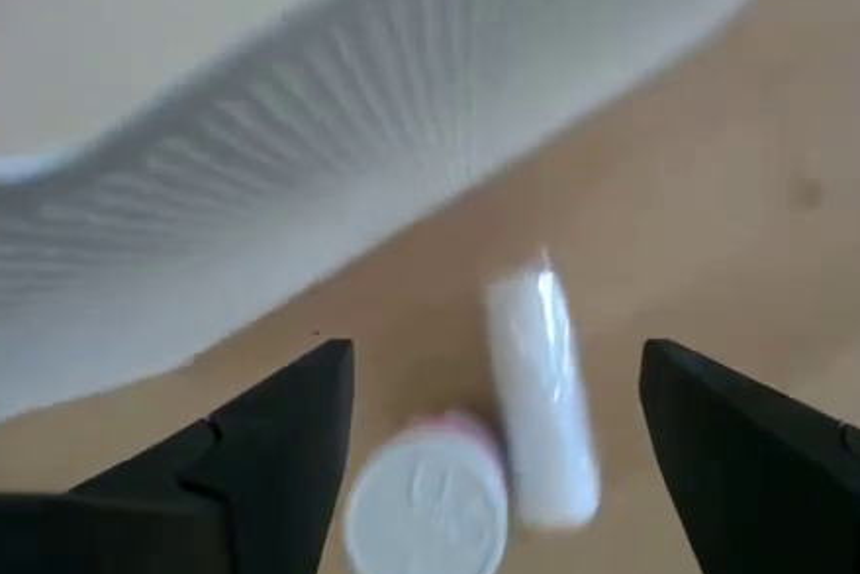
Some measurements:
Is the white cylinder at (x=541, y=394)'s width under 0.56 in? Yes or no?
no
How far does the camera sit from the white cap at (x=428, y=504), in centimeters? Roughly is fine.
The estimated depth of the white cap at (x=428, y=504) from the camera is 15 cm.
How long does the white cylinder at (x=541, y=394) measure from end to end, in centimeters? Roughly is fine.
Along its longest axis, the white cylinder at (x=541, y=394) measures 8 cm.
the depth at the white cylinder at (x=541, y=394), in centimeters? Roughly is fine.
Seen from the camera, the white cylinder at (x=541, y=394) lies at a depth of 20 cm.
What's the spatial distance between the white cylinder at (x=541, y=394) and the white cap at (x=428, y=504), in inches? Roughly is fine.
Measured point to point, the white cylinder at (x=541, y=394) and the white cap at (x=428, y=504) are 3 in apart.
